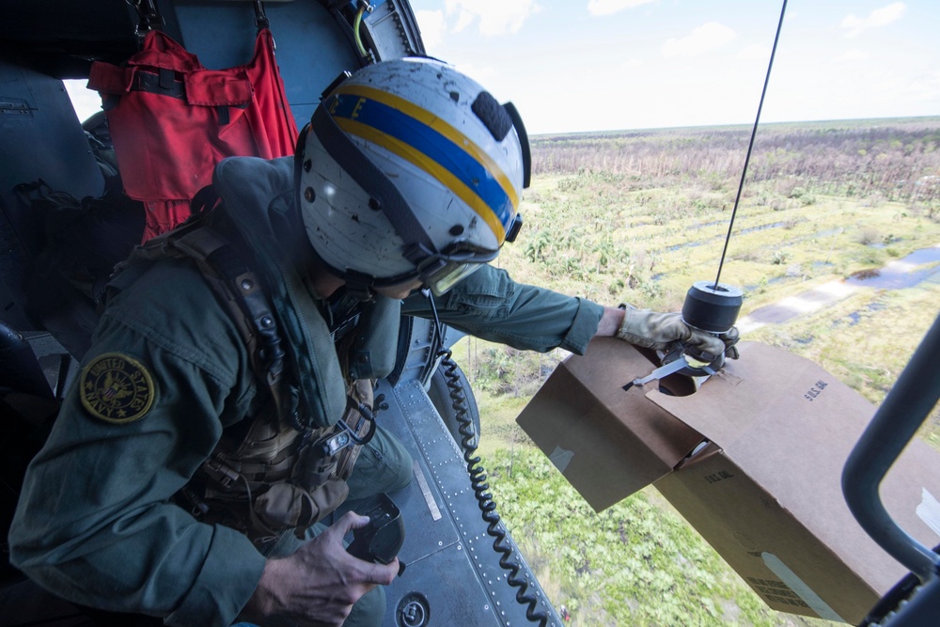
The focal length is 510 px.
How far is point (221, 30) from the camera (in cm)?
121.5
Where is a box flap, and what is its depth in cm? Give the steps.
Pixel: (604, 425)
Edge pixels: (556, 368), (653, 479)
Size in the image = √((653 - 556)² + (479 - 368)²) = 147 px
True size ≈ 23.2 cm
Distance = focal length × true size / size in the image = 510 × 23.2 / 147 = 80.5 cm
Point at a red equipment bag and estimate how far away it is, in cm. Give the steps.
Pixel: (188, 120)
Edge pixels: (115, 150), (282, 85)
Size in the image = √((282 - 115)² + (150 - 85)²) = 179 px
True size ≈ 42.1 cm
Distance = focal length × true size / size in the image = 510 × 42.1 / 179 = 119.9 cm
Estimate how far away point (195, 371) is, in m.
0.58
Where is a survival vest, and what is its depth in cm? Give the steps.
Pixel: (277, 436)
Edge pixels: (195, 199), (303, 532)
Size in the image = √((303 - 195)² + (532 - 199)²) = 350 px
True size ≈ 52.0 cm
Distance = focal length × true size / size in the image = 510 × 52.0 / 350 = 75.8 cm
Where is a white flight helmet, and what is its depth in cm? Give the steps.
Pixel: (410, 175)
Edge pixels: (316, 252), (509, 103)
Size in the image = √((509 - 316)² + (252 - 103)²) = 244 px
True size ≈ 28.5 cm
Distance = focal length × true size / size in the image = 510 × 28.5 / 244 = 59.6 cm
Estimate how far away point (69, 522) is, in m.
0.53
